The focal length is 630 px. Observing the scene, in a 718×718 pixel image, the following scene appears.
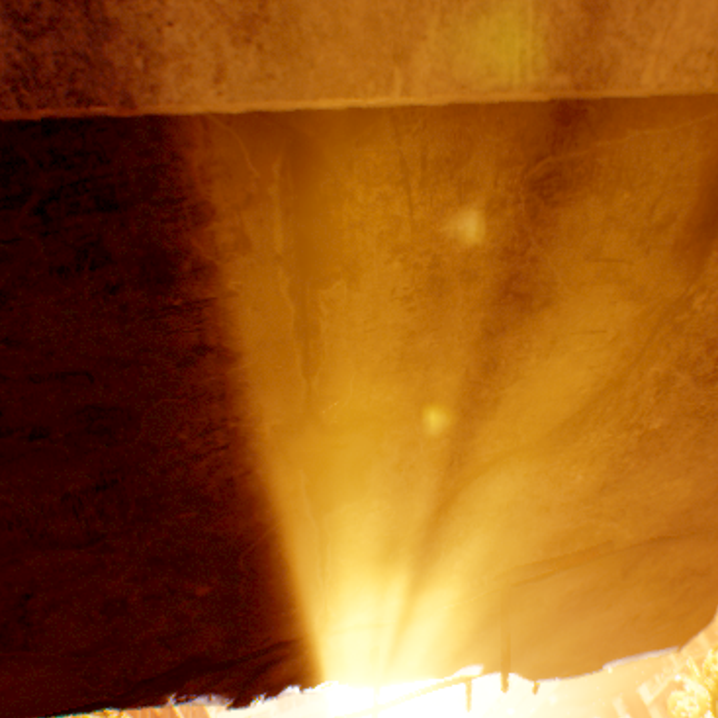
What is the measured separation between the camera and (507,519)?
2.15m

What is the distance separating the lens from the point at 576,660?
11.7 feet

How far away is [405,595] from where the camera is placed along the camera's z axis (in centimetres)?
230

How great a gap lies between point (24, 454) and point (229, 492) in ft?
1.49

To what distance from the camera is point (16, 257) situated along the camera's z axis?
1084 millimetres

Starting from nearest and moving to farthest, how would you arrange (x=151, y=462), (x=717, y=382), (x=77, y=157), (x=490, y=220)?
(x=77, y=157) → (x=490, y=220) → (x=151, y=462) → (x=717, y=382)

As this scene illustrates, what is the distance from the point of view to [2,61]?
0.58 metres

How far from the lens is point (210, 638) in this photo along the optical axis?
225 cm

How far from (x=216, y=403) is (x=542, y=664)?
299 centimetres

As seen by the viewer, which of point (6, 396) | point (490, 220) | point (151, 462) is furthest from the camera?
point (151, 462)

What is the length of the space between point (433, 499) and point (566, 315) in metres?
0.76

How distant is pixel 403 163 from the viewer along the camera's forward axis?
1.08m

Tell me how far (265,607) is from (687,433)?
150 cm

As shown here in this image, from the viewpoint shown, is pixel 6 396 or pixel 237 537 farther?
pixel 237 537

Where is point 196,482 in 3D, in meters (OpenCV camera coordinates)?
(-0.37, 0.29, 1.59)

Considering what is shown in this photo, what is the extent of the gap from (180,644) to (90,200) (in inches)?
67.4

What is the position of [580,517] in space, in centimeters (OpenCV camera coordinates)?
(85, 60, 231)

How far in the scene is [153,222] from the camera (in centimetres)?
111

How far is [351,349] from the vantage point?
1374 mm

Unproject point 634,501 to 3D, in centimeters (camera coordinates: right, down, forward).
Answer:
(104, 53, 224)

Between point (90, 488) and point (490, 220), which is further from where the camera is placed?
point (90, 488)

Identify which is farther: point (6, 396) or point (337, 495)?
point (337, 495)

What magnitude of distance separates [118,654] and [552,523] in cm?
150
